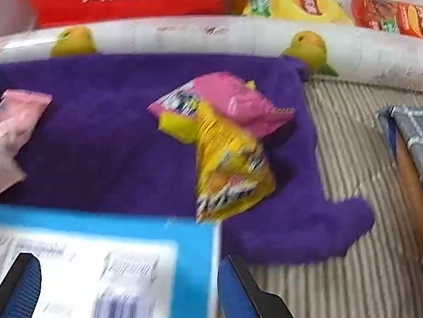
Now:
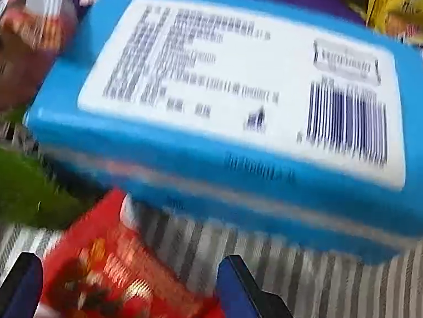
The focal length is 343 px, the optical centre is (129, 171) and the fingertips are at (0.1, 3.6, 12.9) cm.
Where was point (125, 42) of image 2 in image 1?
out of view
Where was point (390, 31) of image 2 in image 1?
[213, 189]
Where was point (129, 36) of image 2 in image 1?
out of view
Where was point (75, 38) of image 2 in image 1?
out of view
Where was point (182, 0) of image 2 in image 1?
[22, 228]
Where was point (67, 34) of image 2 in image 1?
out of view
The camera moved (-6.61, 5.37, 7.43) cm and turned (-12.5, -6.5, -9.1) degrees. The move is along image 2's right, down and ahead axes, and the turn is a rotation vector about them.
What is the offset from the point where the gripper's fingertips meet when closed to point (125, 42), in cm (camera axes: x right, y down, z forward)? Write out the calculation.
Match in image 1: out of view, so can't triangulate
Depth by eye: about 12.3 cm
Right of the camera: about -0.2 cm
Down from the camera: about -4.9 cm
Offset = (right, down, depth) - fingertips = (-0.2, -4.9, 12.3) - (0.1, 3.6, 12.9) = (-0.3, -8.5, -0.6) cm
Would closing now pinch that exact spot? no
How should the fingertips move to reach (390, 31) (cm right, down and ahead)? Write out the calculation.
Match in image 1: (213, 189)
Lens distortion: too large to triangulate
Depth by eye: about 14.0 cm
Right of the camera: about 14.8 cm
Down from the camera: about -7.9 cm
Offset = (right, down, depth) - fingertips = (14.8, -7.9, 14.0) - (0.1, 3.6, 12.9) = (14.7, -11.5, 1.1) cm
Would closing now pinch that exact spot? no
